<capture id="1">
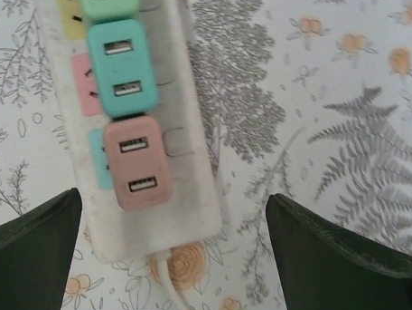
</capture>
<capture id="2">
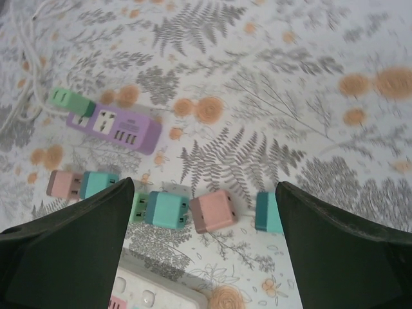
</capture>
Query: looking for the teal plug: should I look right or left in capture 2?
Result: Left
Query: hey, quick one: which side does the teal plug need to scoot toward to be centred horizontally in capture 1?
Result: Right
